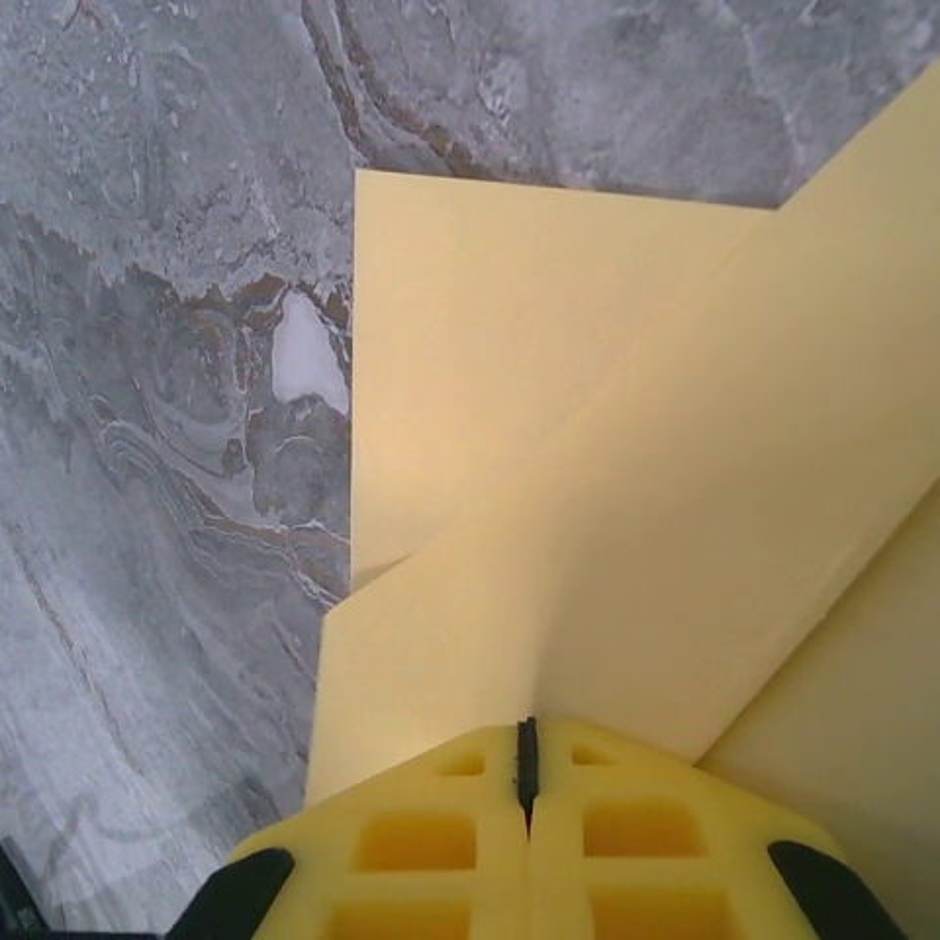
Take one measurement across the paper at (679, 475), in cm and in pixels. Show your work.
Actual size ≈ 3.0 cm
Endpoints: (601, 390), (814, 622)
Size in pixels = √((814 − 601)² + (622 − 390)²) = 315 px
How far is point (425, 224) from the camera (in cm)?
9.3
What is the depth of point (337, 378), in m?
0.11
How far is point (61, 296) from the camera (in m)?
0.19
